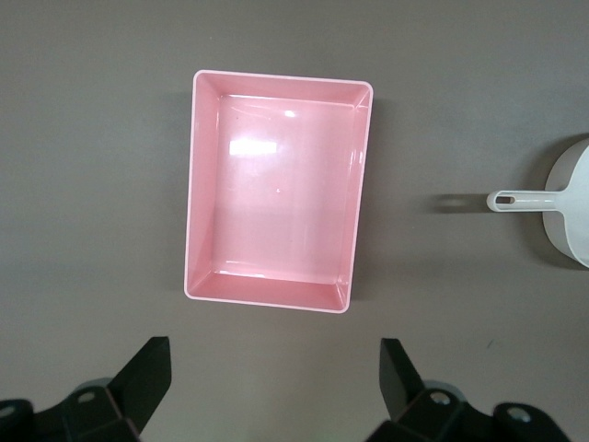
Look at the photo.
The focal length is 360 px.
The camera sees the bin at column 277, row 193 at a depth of 593 millimetres.
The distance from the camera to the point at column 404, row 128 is 580 millimetres.
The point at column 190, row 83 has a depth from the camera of 580 millimetres.
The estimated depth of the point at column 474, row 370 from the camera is 621 millimetres.
